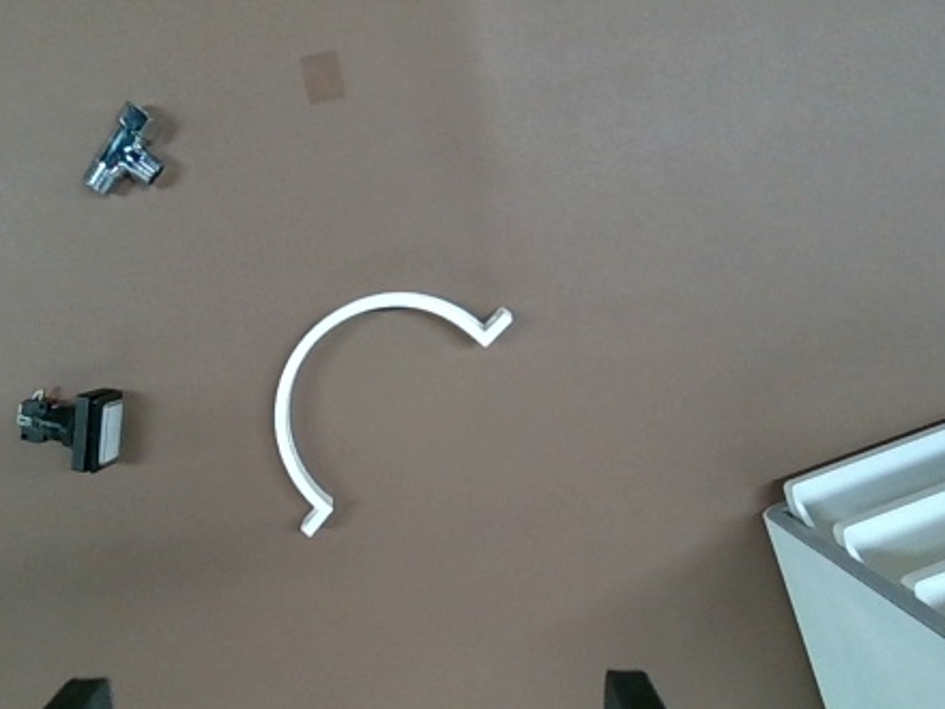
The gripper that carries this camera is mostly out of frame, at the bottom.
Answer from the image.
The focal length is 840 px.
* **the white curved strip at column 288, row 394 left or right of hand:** left
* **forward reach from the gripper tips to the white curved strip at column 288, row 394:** 0.385 metres
